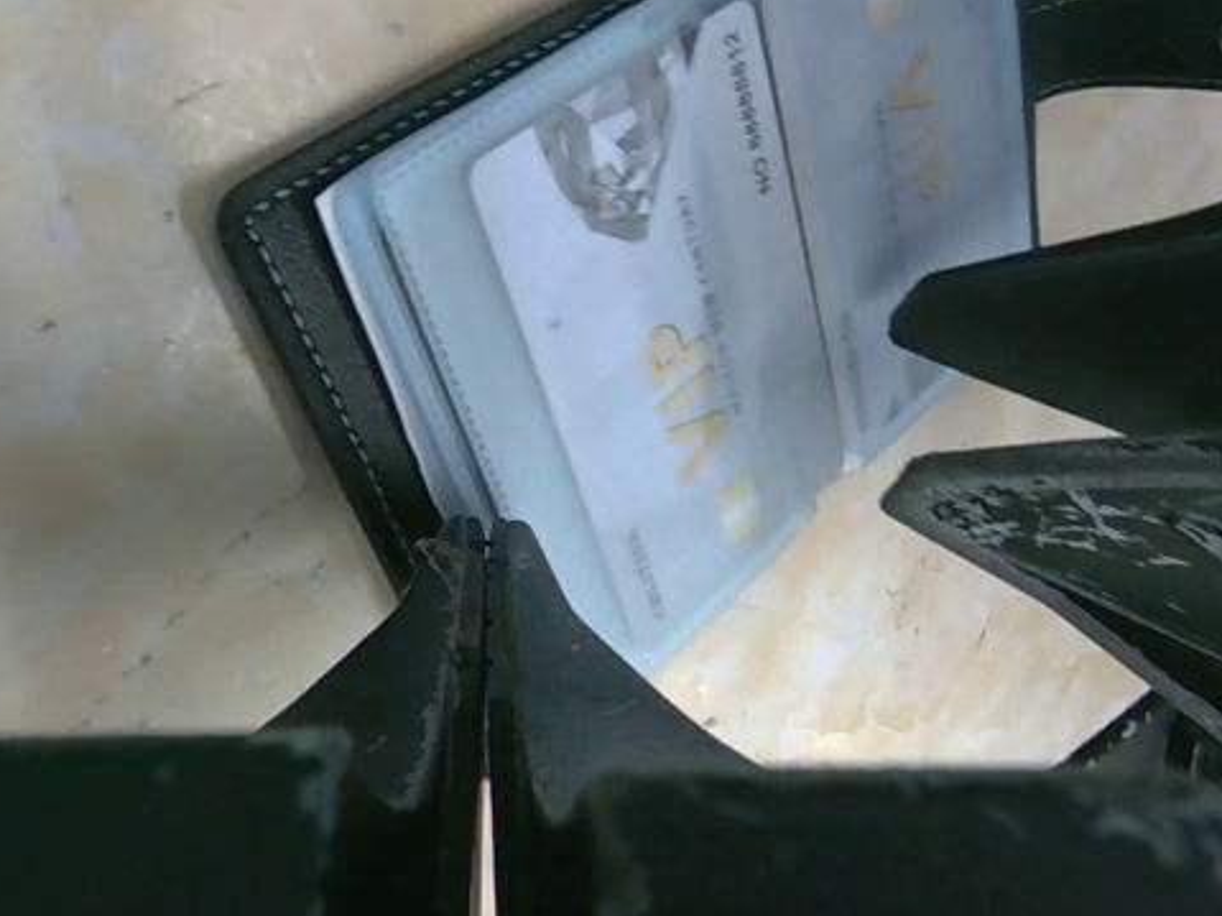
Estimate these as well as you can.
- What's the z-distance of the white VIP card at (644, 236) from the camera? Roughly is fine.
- ~156mm.
